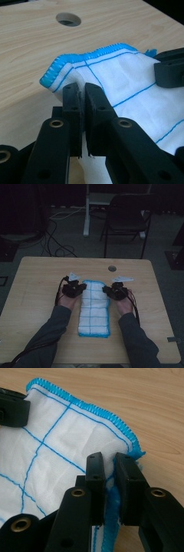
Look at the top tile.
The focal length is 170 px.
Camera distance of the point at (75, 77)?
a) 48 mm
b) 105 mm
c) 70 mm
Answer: b)
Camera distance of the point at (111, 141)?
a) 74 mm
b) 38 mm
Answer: a)
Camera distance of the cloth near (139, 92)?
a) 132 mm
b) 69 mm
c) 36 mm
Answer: a)
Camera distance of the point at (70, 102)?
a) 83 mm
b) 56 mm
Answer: a)
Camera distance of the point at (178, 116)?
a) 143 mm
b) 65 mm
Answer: a)
